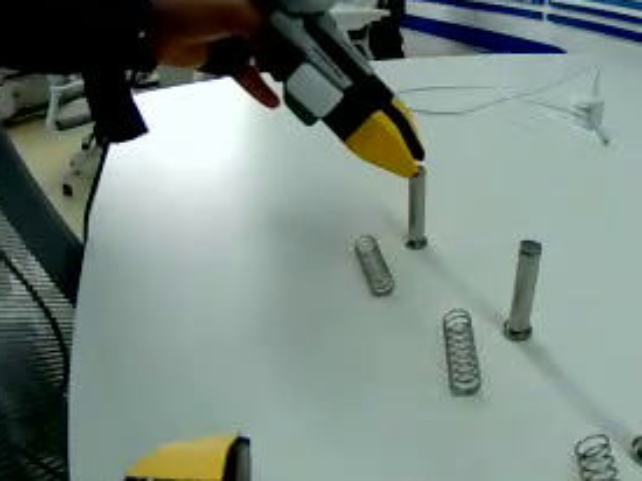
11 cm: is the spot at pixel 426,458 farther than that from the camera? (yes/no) yes
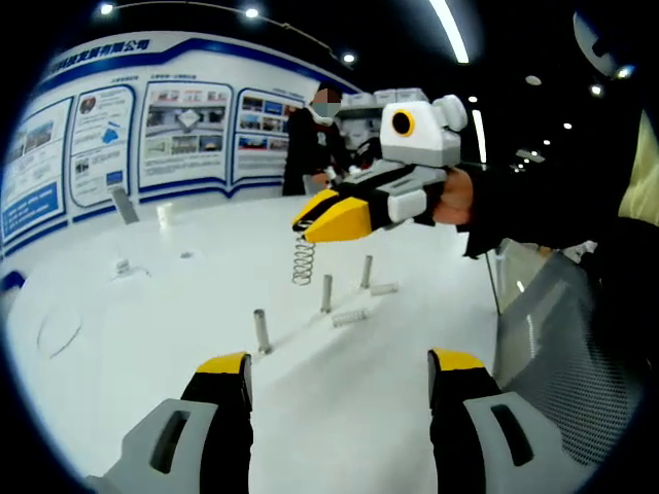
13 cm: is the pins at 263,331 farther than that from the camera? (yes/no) yes
